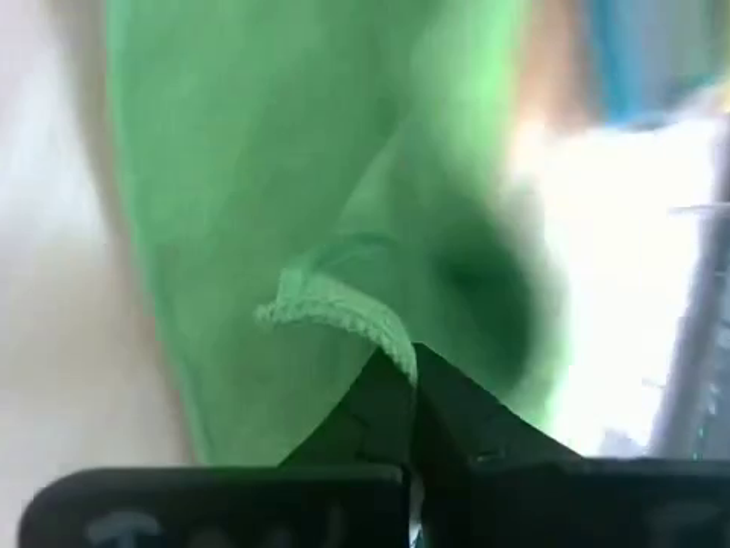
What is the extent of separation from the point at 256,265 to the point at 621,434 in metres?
0.345

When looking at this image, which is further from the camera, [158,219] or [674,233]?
[674,233]

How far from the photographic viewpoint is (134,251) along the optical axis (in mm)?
115

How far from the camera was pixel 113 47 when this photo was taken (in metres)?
0.106

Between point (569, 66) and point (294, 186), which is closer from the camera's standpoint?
point (294, 186)

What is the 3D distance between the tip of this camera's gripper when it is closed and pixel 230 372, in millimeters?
54

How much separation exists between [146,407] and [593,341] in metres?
0.277

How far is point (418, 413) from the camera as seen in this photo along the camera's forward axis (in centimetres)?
8.2

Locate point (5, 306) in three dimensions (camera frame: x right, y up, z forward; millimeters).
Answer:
(-74, -7, 99)

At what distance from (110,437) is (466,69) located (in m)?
0.172

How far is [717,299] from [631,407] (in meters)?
0.190

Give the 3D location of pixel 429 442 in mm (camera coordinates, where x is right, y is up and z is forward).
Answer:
(10, -26, 78)

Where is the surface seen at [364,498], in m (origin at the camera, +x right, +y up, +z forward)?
(0.000, -0.016, 0.035)

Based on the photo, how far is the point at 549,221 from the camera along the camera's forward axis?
253 millimetres

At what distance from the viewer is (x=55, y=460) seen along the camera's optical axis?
10.9 cm

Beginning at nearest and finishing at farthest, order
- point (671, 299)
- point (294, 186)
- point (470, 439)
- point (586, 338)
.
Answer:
point (470, 439)
point (294, 186)
point (586, 338)
point (671, 299)

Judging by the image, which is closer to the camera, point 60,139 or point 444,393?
point 444,393

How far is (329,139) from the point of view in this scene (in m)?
0.152

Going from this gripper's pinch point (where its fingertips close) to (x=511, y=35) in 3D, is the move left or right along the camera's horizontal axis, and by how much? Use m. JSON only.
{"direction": "right", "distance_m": 0.054}

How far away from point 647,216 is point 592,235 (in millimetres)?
89

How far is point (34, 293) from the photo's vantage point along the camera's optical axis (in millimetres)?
102

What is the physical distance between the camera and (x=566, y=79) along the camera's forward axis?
9.67 inches

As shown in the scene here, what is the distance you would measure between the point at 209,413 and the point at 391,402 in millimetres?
77

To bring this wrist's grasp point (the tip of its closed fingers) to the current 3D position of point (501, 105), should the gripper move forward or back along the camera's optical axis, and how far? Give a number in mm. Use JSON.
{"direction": "forward", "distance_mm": 101}

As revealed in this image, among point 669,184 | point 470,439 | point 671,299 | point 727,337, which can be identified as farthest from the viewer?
point 727,337

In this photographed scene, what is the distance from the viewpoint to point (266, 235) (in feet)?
0.460

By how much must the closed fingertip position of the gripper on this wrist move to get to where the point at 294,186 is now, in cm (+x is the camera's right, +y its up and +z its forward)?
(-2.9, 4.5, 3.6)
